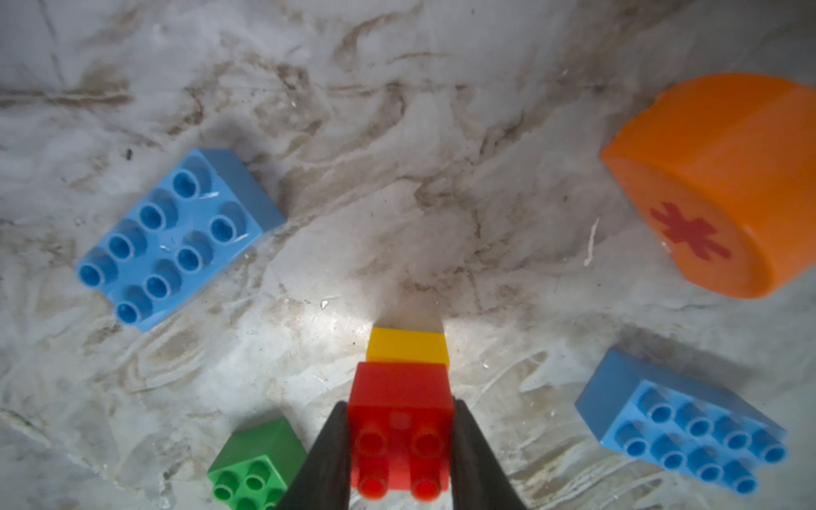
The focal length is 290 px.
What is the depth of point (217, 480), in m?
0.13
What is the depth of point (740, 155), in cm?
7.4
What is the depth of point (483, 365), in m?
0.13
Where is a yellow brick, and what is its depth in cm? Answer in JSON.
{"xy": [408, 347], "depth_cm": 11.3}
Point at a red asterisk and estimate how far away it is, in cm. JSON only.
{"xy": [690, 231], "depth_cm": 9.1}
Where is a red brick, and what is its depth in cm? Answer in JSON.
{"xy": [400, 424], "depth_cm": 8.3}
